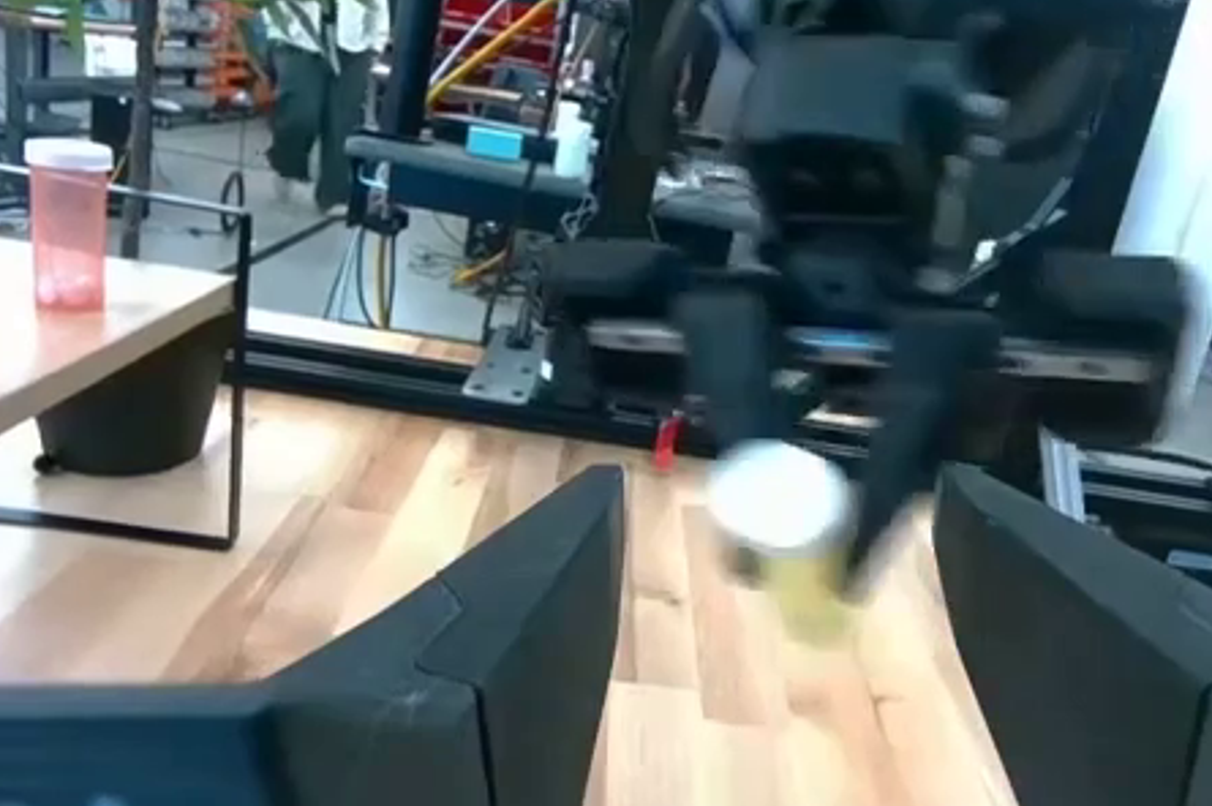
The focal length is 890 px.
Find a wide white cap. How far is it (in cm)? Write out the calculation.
Position in the image: (777, 488)
Endpoints: (709, 498), (848, 498)
Size in the image = 848 - 709 = 139 px
Physical size: about 3.4 cm
Distance from the camera = focal length * physical size / size in the image = 890 * 3.4 / 139 = 21.8 cm
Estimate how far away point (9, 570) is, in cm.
40.6
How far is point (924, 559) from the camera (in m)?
0.599
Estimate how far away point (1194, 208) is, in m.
3.753
